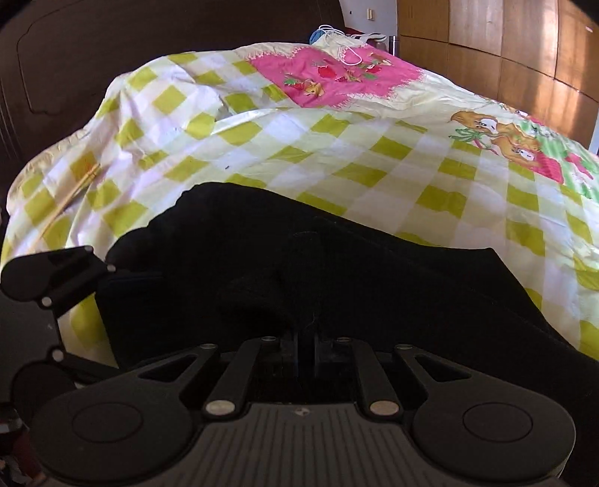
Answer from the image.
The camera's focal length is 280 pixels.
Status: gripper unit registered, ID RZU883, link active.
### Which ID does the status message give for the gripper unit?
The gripper unit's ID is RZU883.

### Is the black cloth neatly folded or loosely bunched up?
Loosely bunched up.

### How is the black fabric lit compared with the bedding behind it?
It's much darker, with little detail visible.

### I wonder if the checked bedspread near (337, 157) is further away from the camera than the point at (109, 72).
Nope

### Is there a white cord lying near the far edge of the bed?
Yes, there is.

